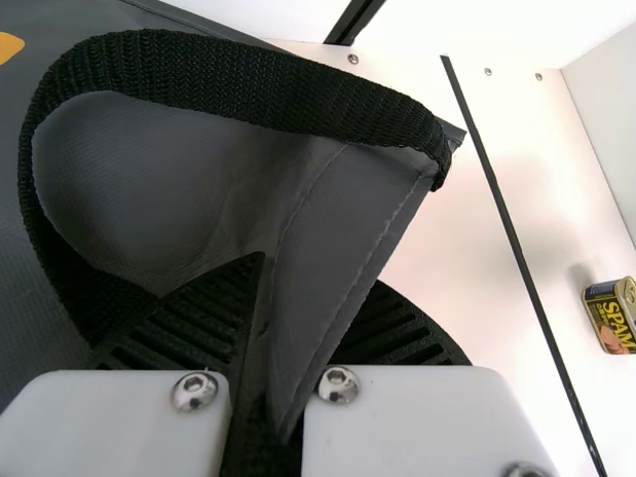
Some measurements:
depth of the spot at pixel (386, 24)
Answer in a sentence. Seen from the camera, the spot at pixel (386, 24) lies at a depth of 46.0 cm.
Depth estimate for the spot at pixel (536, 323), please. Answer in a sentence. As far as I can tell, the spot at pixel (536, 323) is 49.4 cm from the camera.
the depth at the spot at pixel (16, 100)? Answer in a sentence. The range from the camera to the spot at pixel (16, 100) is 23.5 cm.
How much distance lies between the spot at pixel (386, 24) and the spot at pixel (536, 323), point to point? Answer in a sentence. From the spot at pixel (386, 24) to the spot at pixel (536, 323) it is 40.3 cm.
